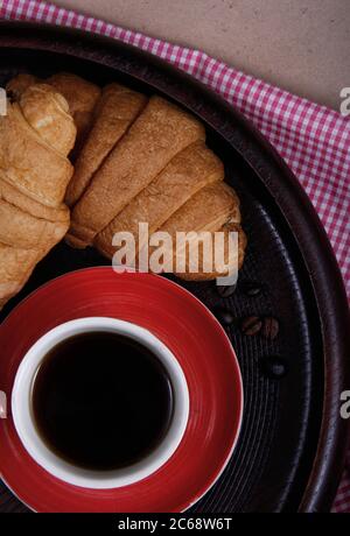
<question>How wide should I open the fingers to get around the white cup interior, in metres?</question>
<answer>0.075 meters</answer>
<question>The croissant near column 144, row 174 length, in metres?</question>
<answer>0.129 meters</answer>
<question>Estimate, in the real 3D scene, the distance from the croissant near column 144, row 174 to the white cup interior near column 70, row 469. [metres]</question>
<answer>0.133 meters</answer>
<question>I'm curious how wide the black coffee is. [metres]</question>
<answer>0.064 meters</answer>
